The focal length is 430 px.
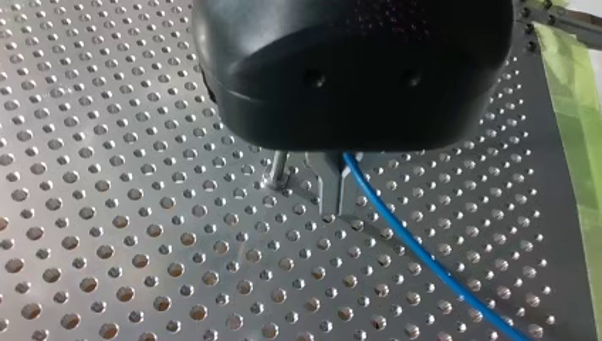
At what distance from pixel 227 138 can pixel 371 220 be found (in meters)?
0.116

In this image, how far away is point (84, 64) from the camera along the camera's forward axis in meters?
0.317

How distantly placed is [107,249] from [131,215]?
2.4 centimetres

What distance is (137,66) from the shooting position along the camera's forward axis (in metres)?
0.325

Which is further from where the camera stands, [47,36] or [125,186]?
[47,36]

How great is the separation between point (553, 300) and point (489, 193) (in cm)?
8.3

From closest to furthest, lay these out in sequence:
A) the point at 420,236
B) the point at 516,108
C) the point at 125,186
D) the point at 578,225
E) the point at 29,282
the point at 29,282 → the point at 125,186 → the point at 420,236 → the point at 578,225 → the point at 516,108

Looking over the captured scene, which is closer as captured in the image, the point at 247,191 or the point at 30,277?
the point at 30,277

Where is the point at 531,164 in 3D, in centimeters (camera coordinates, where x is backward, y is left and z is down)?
(-34.8, -18.1, -1.6)

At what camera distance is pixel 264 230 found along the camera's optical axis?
273 mm

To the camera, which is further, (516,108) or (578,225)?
(516,108)

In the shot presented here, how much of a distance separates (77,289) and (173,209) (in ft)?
0.221

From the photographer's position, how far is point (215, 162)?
294 mm

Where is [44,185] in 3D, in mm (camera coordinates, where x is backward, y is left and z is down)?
(-262, 158, 1)

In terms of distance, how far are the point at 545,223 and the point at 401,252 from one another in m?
0.119

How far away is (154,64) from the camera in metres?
0.331

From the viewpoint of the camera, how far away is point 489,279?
282mm

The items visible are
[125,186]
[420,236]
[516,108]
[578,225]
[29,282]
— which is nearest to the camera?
[29,282]

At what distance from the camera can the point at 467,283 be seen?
0.278m

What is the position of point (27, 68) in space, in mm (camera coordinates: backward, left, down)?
(-305, 196, -81)

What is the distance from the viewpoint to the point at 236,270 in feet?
0.833

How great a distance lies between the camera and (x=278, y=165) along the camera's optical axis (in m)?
0.277

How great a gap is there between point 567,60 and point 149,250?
0.426 meters
